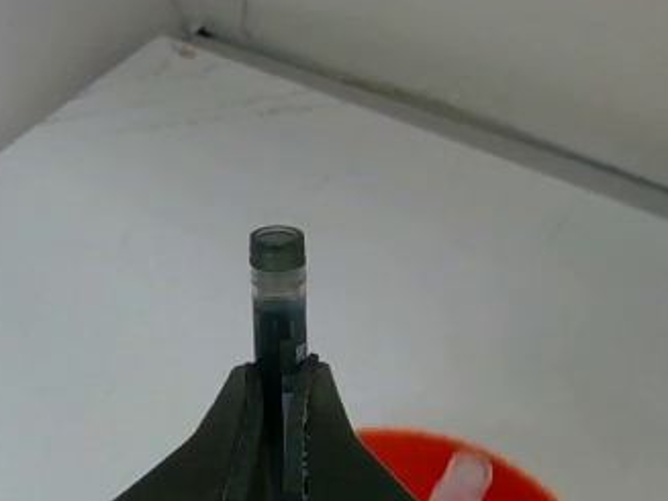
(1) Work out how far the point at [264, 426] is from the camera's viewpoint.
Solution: 11.1 centimetres.
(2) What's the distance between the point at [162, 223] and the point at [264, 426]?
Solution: 41.3 centimetres.
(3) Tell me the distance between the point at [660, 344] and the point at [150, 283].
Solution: 28.0 centimetres.
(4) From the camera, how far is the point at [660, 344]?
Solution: 34.2 centimetres.
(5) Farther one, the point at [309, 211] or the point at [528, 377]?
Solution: The point at [309, 211].
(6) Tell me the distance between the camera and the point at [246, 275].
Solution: 45.3 centimetres.
